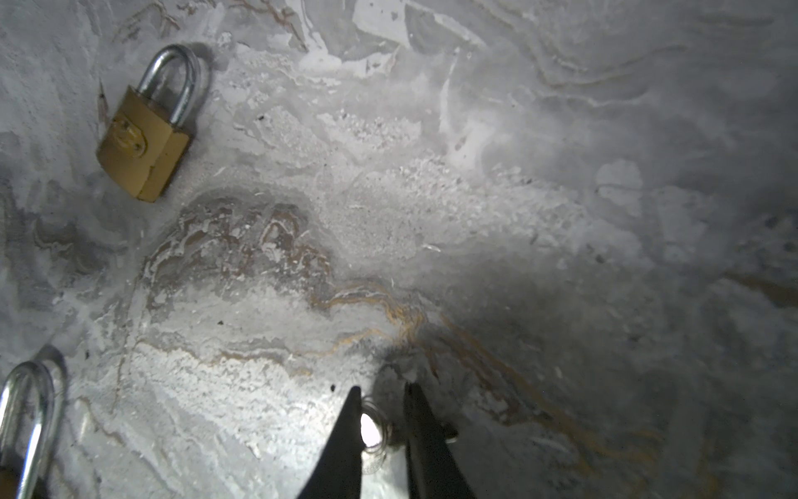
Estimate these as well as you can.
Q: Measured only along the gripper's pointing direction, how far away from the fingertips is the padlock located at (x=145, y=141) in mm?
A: Something like 83 mm.
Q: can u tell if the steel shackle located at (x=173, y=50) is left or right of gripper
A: Confirmed: left.
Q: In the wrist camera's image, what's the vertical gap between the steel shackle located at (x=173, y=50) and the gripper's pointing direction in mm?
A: Jog 105 mm up.
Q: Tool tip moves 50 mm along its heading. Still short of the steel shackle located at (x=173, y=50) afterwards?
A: yep
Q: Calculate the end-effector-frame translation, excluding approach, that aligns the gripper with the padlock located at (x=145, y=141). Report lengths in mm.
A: You'd go 115 mm left and 67 mm up.
